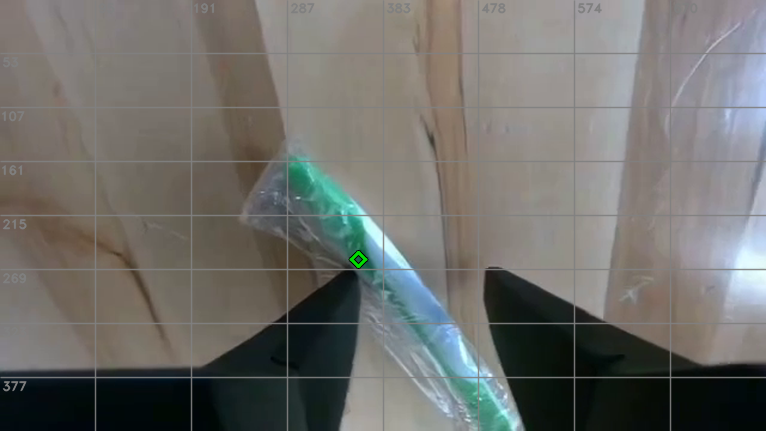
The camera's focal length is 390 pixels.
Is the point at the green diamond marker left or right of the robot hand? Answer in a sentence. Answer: That's left.
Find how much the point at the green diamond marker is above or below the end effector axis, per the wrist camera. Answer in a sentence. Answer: That's 1.3 cm up, gripper frame.
